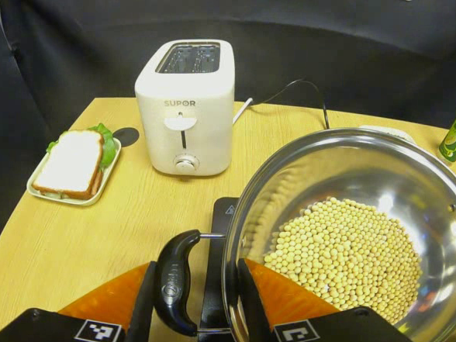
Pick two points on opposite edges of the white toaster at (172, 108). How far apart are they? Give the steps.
Real size ≈ 10.6 cm
Edge pixels: (139, 108), (234, 108)
Apparent size = 234 - 139 = 95 px
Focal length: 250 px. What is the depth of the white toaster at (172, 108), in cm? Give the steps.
Distance = focal length · real size / apparent size = 250 · 10.6 / 95 = 27.9 cm
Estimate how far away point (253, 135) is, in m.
0.424
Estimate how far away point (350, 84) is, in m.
0.540
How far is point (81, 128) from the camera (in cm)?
43.7
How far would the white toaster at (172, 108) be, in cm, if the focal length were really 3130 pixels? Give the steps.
Distance = focal length · real size / apparent size = 3130 · 10.6 / 95 = 349.2 cm
